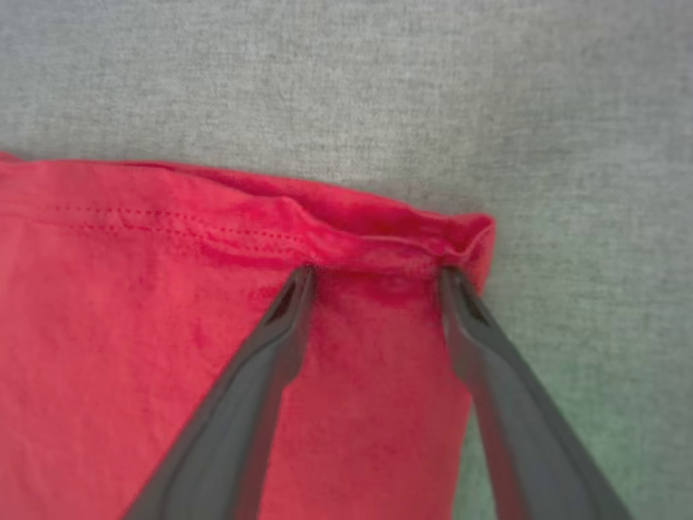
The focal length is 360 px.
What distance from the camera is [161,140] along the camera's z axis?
134 millimetres

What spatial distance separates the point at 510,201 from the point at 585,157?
0.082 ft

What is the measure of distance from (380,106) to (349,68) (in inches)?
0.64

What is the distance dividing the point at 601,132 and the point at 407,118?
0.192 ft

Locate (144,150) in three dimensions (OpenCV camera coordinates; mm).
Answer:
(-75, -41, 136)

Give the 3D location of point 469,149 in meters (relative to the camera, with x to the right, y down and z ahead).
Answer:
(0.039, -0.035, 0.109)

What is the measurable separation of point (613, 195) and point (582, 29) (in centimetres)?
5.0

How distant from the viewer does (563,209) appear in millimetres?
102

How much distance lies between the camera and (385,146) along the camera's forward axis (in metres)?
0.12

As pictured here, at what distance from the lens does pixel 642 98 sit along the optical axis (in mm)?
93

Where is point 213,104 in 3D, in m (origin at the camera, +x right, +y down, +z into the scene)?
(-0.048, -0.056, 0.129)

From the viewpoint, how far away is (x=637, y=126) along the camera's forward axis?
94 millimetres

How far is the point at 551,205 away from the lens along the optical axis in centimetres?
10.3

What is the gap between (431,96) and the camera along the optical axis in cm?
11.0

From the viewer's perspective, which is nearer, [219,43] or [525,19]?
[525,19]

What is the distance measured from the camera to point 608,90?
95mm

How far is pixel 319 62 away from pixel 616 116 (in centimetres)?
9.4

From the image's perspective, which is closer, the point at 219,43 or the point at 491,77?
the point at 491,77

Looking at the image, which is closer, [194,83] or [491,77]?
[491,77]

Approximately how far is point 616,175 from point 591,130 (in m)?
0.01

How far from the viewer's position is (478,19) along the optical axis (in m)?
0.10
